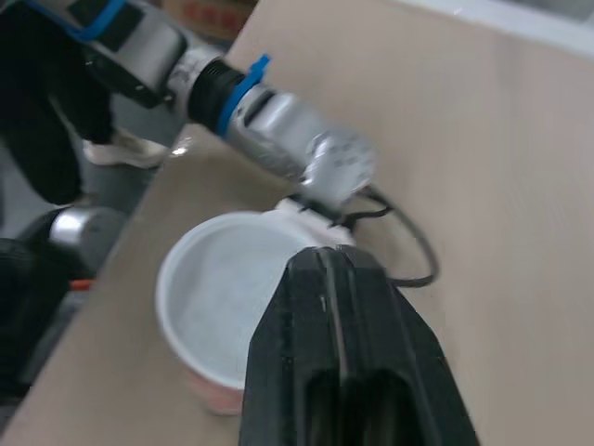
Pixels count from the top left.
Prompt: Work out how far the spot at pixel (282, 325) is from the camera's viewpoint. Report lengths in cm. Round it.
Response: That's 6 cm.

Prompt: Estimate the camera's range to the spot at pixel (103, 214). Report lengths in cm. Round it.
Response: Its depth is about 42 cm.

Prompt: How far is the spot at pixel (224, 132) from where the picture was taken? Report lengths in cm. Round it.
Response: It's about 29 cm away.

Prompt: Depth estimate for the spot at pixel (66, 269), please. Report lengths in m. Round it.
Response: The spot at pixel (66, 269) sits about 0.38 m away.

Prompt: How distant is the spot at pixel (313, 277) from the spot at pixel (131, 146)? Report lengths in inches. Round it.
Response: Close to 41 in.

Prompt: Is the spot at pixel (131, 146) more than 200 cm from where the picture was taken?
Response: No

